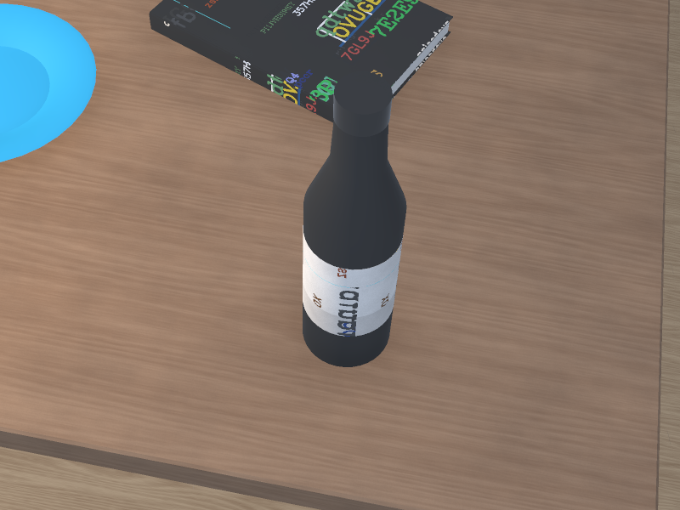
<question>In this image, which is closer: the spot at x=340, y=1 or the spot at x=358, y=253? Use a full sentence.</question>
<answer>Comparing the spot at x=340, y=1 with the spot at x=358, y=253, the nearer to the camera is the spot at x=358, y=253.</answer>
<question>how far between the book at x=307, y=41 and the bottle at x=353, y=229
Answer in centimeters. Reply in plain English.</question>
<answer>Straight-line distance, the book at x=307, y=41 to the bottle at x=353, y=229: 31.6 cm.</answer>
<question>From the camera, how far is the book at x=307, y=41, in centimeters? Use a full sentence.</question>
<answer>The book at x=307, y=41 sits 87.8 cm from the camera.</answer>
<question>Looking at this photo, what's the depth of the bottle at x=353, y=229, in centimeters? Use a full sentence.</question>
<answer>The depth at the bottle at x=353, y=229 is 60.6 cm.</answer>
<question>Which sits further from the lens, the spot at x=325, y=223 or the spot at x=421, y=9? Use a full sentence.</question>
<answer>As for the spot at x=421, y=9 and the spot at x=325, y=223, the farther away is the spot at x=421, y=9.</answer>
<question>What's the 3D distance the spot at x=338, y=25 to the spot at x=421, y=9, in centimeters? Use a full sentence.</question>
<answer>The segment joining the spot at x=338, y=25 and the spot at x=421, y=9 has a length of 7.2 cm.</answer>
<question>How far is the spot at x=1, y=126 from me, looking through this camera, in centimeters? Use a full sentence.</question>
<answer>The estimated depth of the spot at x=1, y=126 from the camera is 83.3 cm.</answer>
<question>In this picture, how far from the camera is the spot at x=338, y=25, in centimeters? Use a full sentence.</question>
<answer>The distance from the camera to the spot at x=338, y=25 is 89.0 cm.</answer>
